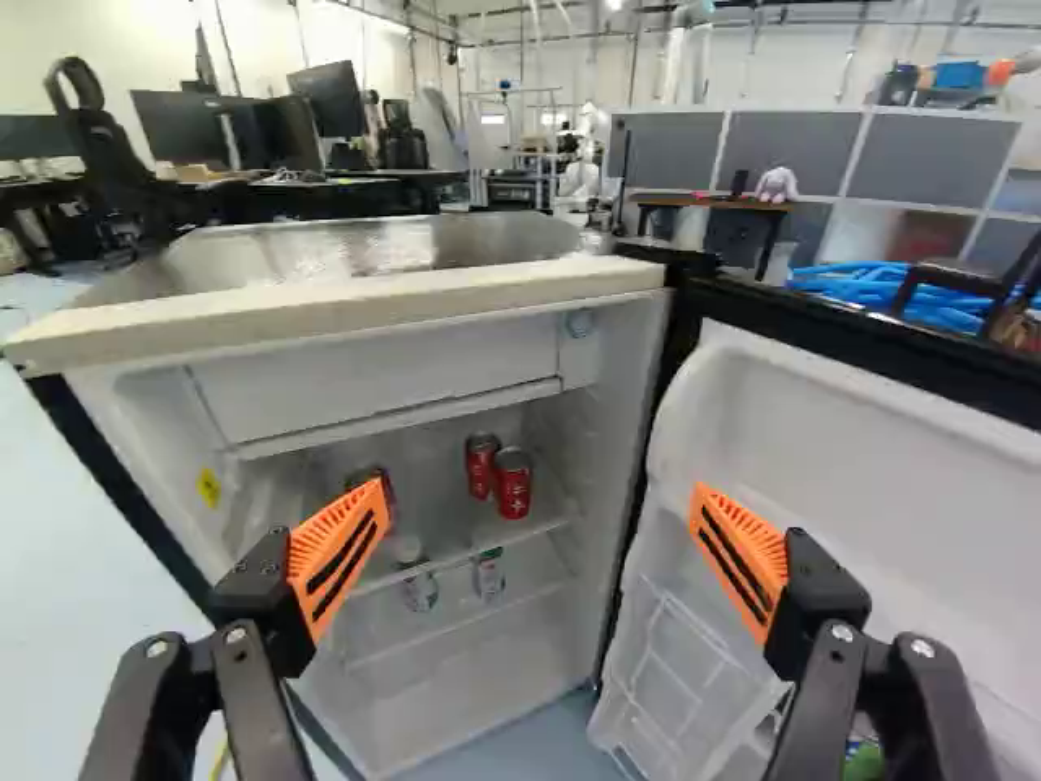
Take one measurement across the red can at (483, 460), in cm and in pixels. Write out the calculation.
Real size ≈ 10.8 cm
Edges: (483, 431), (483, 498)
Size in pixels = 498 − 431 = 67 px
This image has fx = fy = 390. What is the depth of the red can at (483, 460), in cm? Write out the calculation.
Depth = focal length × real size ÷ size in pixels = 390 × 10.8 ÷ 67 = 62.9 cm
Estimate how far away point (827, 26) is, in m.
5.271
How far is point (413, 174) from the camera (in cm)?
184.7
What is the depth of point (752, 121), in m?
2.644
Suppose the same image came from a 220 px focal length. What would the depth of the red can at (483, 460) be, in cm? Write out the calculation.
Depth = focal length × real size ÷ size in pixels = 220 × 10.8 ÷ 67 = 35.5 cm
